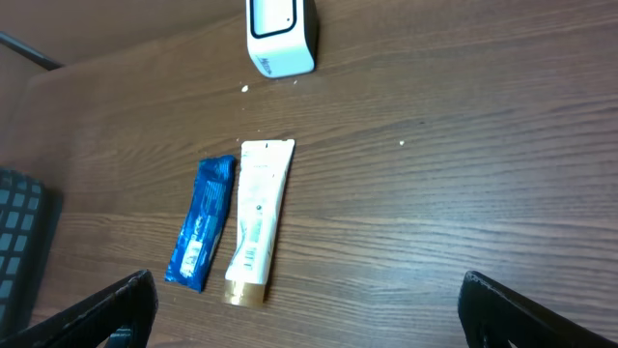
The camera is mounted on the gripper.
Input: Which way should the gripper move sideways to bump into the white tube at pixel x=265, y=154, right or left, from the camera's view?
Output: left
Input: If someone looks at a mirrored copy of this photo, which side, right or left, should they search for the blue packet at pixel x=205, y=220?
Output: right
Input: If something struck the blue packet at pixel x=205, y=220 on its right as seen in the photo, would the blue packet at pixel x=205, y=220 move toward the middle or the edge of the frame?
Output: the edge
